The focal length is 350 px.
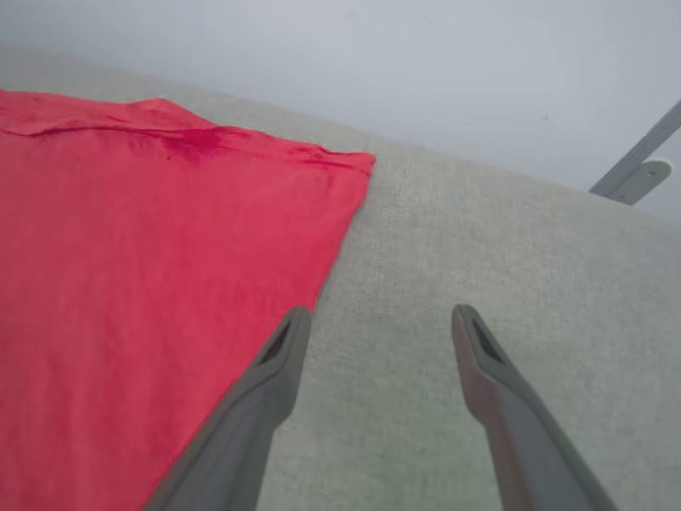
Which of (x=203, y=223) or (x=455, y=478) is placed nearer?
(x=455, y=478)

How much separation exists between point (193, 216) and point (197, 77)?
0.937 ft

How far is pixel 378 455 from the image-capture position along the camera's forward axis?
0.183 m

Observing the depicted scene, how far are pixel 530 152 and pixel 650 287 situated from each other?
0.717 ft

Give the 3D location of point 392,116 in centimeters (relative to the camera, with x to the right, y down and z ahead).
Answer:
(6.2, -16.6, 41.3)

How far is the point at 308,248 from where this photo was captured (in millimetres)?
235

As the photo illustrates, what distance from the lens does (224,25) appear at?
1.214 feet

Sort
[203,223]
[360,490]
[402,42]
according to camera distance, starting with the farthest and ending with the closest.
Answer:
[402,42]
[203,223]
[360,490]

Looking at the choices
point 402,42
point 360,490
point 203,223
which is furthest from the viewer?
point 402,42

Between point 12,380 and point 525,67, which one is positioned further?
point 525,67

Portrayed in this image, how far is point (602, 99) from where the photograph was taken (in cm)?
31.6

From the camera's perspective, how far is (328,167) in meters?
0.269

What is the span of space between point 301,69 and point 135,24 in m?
0.191

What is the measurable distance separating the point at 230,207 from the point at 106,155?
0.333 feet

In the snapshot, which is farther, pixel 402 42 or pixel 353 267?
pixel 402 42

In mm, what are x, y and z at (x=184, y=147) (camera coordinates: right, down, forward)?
(-117, -82, 274)

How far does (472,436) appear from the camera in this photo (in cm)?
18.8

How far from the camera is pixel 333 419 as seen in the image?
18.9 centimetres

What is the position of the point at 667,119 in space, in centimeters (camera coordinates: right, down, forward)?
(32.6, -13.6, 31.3)

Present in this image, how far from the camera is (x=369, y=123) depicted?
17.03 inches

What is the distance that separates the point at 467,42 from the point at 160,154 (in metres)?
0.280

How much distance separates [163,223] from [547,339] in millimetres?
261

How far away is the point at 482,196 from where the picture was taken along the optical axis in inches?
10.31
